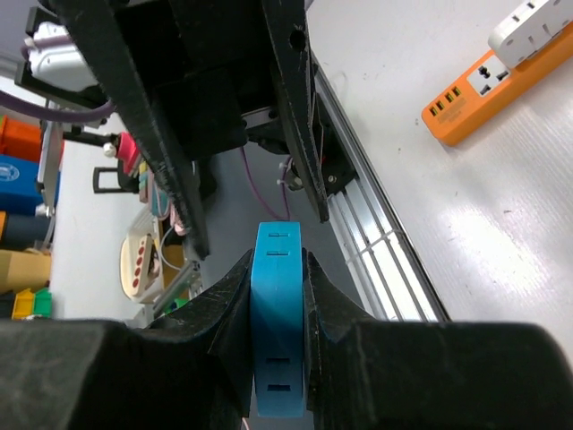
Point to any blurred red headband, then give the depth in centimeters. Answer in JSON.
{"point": null, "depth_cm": null}

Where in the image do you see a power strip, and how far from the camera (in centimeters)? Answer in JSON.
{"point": [466, 100], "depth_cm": 38}

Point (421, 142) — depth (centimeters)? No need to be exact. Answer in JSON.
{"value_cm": 45}

